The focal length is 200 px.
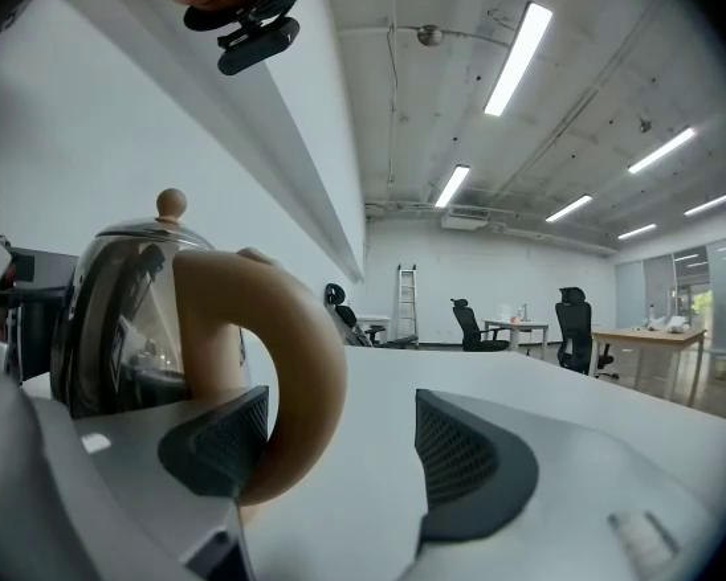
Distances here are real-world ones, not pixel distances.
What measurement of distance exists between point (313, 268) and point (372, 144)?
231.1cm

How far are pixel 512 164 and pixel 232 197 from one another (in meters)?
4.233

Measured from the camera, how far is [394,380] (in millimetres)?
415

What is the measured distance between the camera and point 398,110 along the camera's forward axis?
6.657ft

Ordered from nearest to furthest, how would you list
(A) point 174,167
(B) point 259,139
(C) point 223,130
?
(A) point 174,167 < (C) point 223,130 < (B) point 259,139

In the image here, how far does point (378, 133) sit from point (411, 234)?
2.733m

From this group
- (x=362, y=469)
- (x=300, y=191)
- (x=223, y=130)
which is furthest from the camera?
(x=300, y=191)

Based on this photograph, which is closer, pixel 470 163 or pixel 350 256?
pixel 350 256

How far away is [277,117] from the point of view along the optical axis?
1.597ft

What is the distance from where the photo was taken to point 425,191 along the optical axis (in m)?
3.785

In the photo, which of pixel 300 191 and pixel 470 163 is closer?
pixel 300 191

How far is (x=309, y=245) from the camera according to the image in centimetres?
124.3

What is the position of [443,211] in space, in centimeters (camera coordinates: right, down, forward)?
(185.6, -181.5, 432.1)

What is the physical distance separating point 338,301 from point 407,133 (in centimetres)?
258.0

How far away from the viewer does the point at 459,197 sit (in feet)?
13.097

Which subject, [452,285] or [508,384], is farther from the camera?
[452,285]

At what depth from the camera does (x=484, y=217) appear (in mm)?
3998

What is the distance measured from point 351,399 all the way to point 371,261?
14.921ft

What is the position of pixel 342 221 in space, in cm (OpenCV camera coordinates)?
(-15.0, -52.2, 146.3)

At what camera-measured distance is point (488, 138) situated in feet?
7.637

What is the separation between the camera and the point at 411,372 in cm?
47.4

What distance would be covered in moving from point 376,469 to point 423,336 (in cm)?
451.6

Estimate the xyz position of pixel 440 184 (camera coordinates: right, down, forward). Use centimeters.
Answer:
(153.8, -205.9, 357.3)
